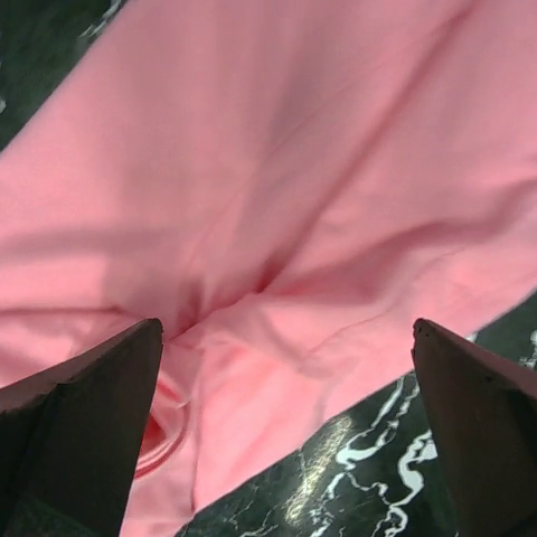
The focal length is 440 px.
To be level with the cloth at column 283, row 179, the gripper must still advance 0.07 metres.
